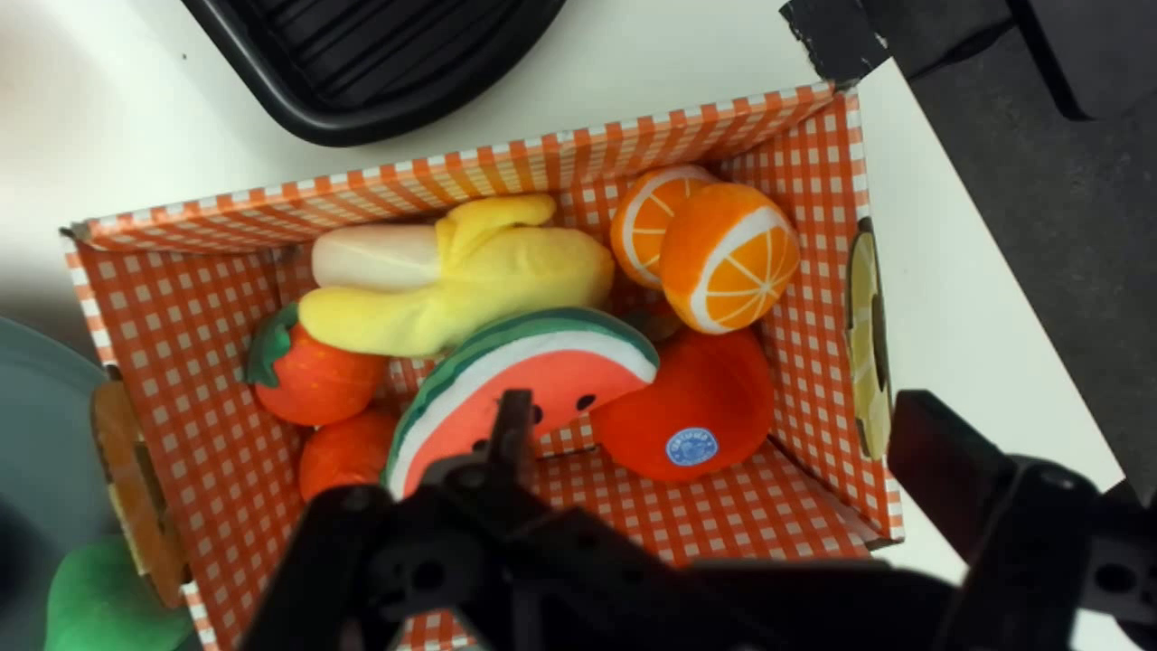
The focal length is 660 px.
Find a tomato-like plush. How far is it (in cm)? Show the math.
Position in the image: (315, 381)
Endpoints: (254, 340), (364, 408)
Span in the image = √((364 - 254)² + (408 - 340)²) = 129 px
True span ≈ 5.2 cm
Distance from the camera = focal length · true span / span in the image = 660 · 5.2 / 129 = 26.6 cm
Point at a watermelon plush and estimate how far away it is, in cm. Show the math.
Position in the image: (568, 353)
Endpoints: (396, 433), (631, 328)
Span in the image = √((631 - 396)² + (433 - 328)²) = 257 px
True span ≈ 9.7 cm
Distance from the camera = focal length · true span / span in the image = 660 · 9.7 / 257 = 24.9 cm
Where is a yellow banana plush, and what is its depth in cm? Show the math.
Position in the image: (520, 268)
Endpoints: (301, 322), (590, 237)
Span in the image = √((590 - 301)² + (322 - 237)²) = 301 px
True span ≈ 12.3 cm
Distance from the camera = focal length · true span / span in the image = 660 · 12.3 / 301 = 27.0 cm
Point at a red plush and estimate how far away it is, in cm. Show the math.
Position in the image: (681, 428)
Endpoints: (596, 439), (769, 374)
Span in the image = √((769 - 596)² + (439 - 374)²) = 185 px
True span ≈ 7.8 cm
Distance from the camera = focal length · true span / span in the image = 660 · 7.8 / 185 = 27.8 cm
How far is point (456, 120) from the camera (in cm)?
30.9
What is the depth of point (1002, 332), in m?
0.352
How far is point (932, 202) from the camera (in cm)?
33.4
